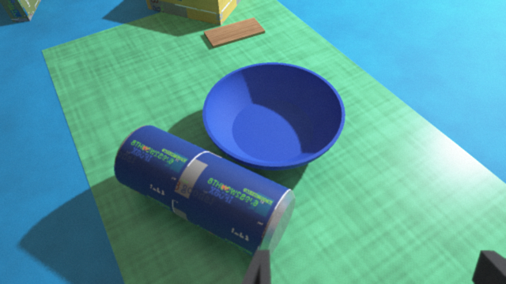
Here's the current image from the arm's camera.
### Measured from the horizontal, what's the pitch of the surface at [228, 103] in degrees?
44

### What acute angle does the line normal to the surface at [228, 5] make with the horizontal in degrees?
0

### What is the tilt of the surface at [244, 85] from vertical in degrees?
39

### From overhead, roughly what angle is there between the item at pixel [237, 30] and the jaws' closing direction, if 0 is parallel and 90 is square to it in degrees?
25

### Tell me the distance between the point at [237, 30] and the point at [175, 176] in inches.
9.8

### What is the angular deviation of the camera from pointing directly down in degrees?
38

